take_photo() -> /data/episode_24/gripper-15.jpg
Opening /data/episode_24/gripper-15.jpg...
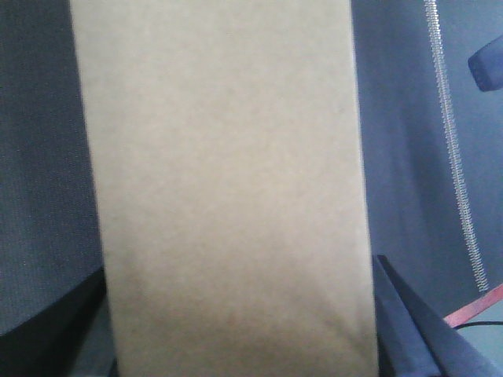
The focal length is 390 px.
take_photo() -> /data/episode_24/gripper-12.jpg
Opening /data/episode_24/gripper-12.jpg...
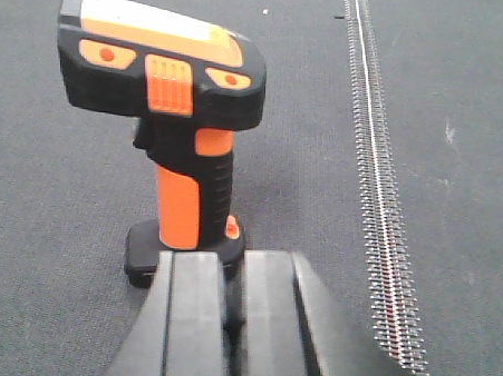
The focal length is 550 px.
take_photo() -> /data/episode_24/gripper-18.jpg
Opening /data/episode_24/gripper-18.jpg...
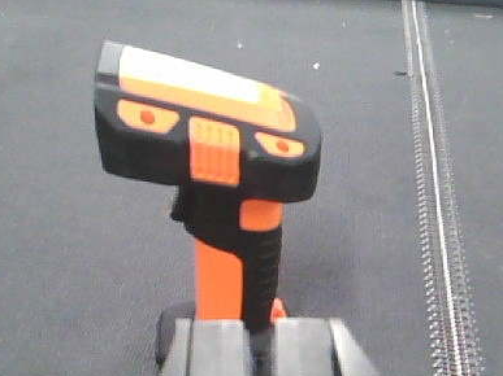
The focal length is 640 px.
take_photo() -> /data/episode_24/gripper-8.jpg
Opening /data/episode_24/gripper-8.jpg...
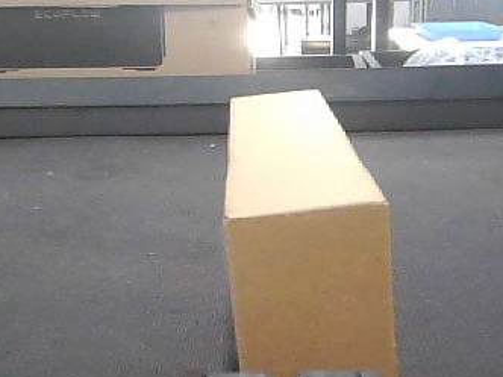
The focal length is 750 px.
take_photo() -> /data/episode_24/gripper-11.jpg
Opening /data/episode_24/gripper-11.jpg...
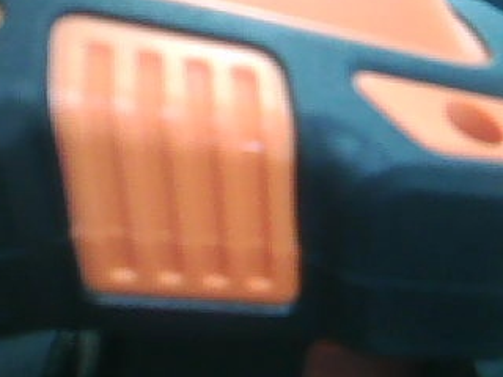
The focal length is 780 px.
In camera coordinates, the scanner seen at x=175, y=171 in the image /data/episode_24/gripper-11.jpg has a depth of 57 mm.
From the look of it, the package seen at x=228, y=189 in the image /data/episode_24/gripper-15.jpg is 73 mm from the camera.
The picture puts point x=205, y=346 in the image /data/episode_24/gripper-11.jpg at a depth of 84 mm.
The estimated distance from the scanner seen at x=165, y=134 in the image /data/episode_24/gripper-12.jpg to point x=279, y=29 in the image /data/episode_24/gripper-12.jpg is 377 mm.
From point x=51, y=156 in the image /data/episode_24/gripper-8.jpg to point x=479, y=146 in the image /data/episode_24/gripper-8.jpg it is 513 mm.
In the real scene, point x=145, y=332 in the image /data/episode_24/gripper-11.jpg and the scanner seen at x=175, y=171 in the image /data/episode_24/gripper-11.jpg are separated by 15 mm, point to point.
